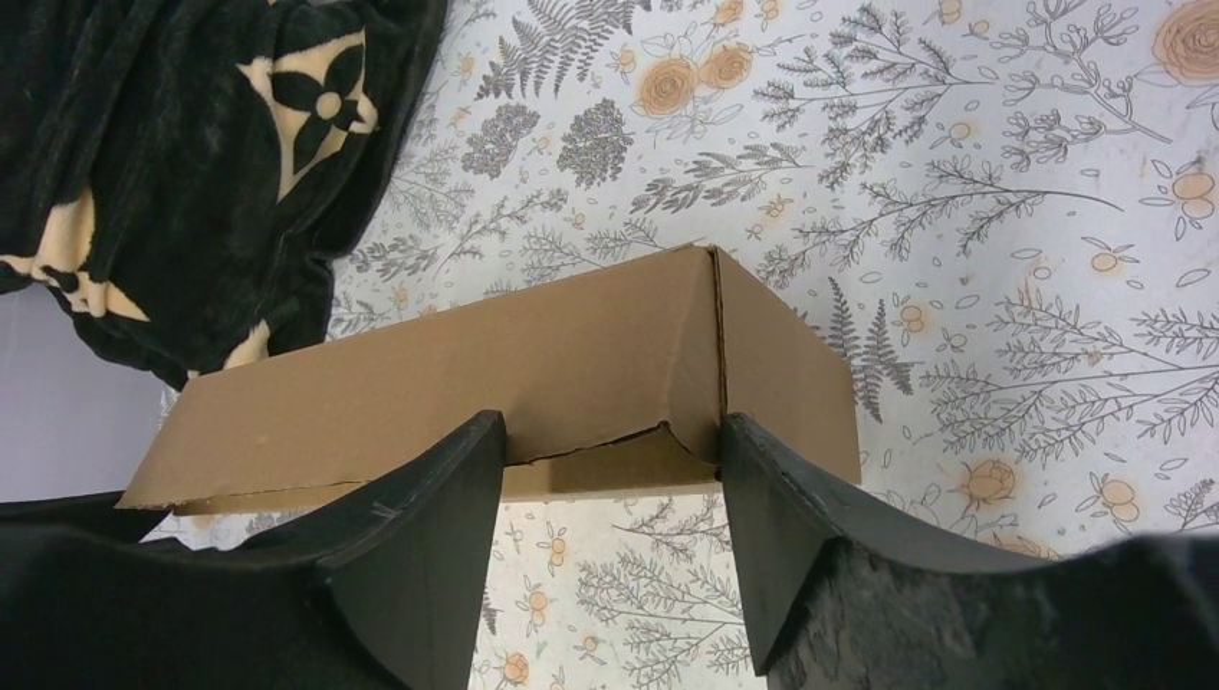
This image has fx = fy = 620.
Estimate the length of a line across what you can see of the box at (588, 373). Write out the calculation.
Actual size ~ 28.9 cm
Opposite edges: (183, 394), (842, 360)
Apparent size = sqrt((842 - 183)**2 + (394 - 360)**2) = 660 px
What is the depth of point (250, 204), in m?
0.491
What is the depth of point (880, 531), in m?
0.078
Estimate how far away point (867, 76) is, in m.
0.332
